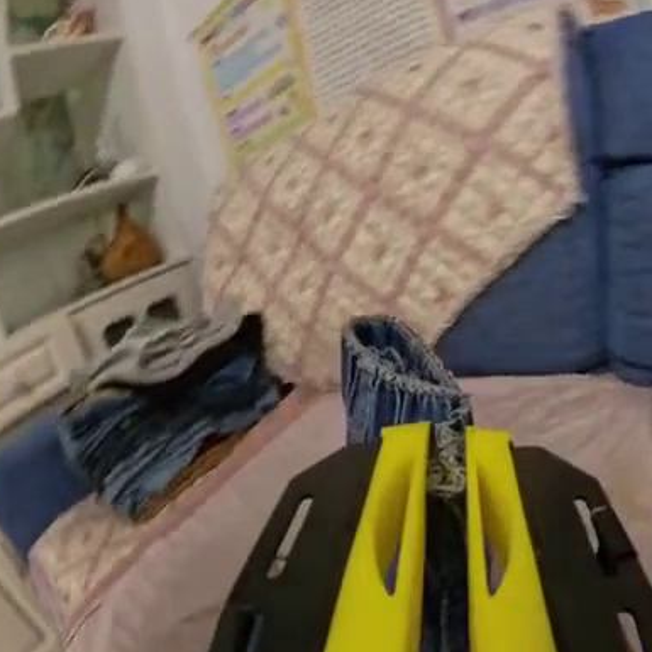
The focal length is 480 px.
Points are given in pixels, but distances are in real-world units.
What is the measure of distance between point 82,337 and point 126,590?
1636mm

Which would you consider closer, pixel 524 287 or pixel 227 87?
pixel 524 287

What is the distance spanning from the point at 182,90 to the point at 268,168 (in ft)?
4.428

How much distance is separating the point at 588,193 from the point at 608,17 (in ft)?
2.707

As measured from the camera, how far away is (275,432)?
1.460 meters

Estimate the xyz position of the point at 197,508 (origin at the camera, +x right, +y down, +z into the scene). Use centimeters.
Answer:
(-36.3, 46.1, 121.5)

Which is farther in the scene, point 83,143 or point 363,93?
point 83,143

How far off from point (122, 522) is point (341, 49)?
6.637 feet

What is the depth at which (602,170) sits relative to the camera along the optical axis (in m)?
1.003

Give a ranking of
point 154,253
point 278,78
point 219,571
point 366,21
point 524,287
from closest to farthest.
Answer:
point 219,571, point 524,287, point 366,21, point 278,78, point 154,253

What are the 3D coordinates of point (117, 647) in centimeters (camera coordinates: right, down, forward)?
(-47.3, 60.3, 80.6)

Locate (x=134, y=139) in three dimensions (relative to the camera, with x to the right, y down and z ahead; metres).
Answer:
(-1.168, -1.115, 2.757)

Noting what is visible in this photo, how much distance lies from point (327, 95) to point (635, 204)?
162.7 centimetres

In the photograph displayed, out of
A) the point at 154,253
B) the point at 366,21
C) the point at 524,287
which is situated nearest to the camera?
the point at 524,287

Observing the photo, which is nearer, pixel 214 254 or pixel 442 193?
pixel 442 193

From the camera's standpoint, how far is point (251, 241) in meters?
1.821

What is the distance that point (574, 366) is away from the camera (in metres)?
1.043

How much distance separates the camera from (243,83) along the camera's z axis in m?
2.496

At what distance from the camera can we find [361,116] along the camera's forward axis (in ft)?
4.633

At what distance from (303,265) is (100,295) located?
4.497 feet

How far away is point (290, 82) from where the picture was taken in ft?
7.475

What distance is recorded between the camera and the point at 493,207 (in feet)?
3.565

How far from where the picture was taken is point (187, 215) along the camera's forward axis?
108.56 inches
